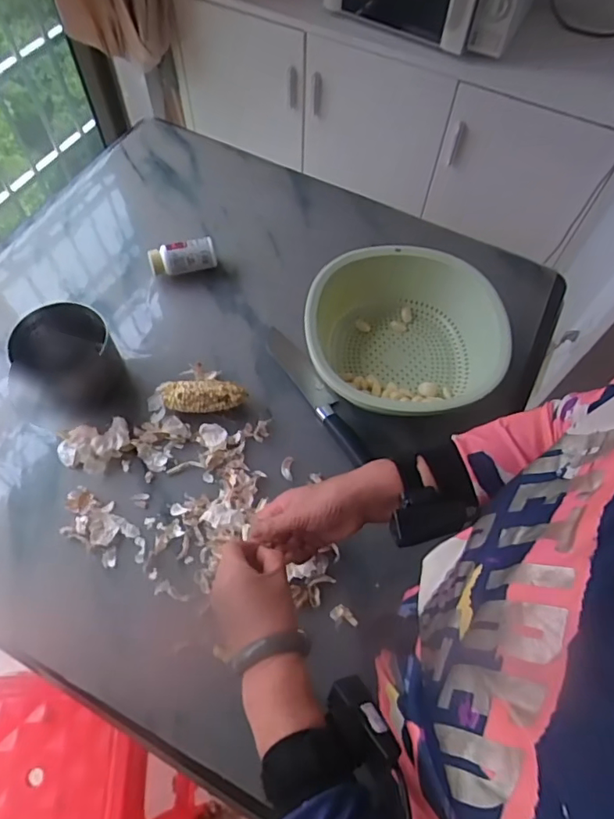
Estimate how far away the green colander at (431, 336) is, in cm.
76.9
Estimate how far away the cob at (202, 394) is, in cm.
74.4
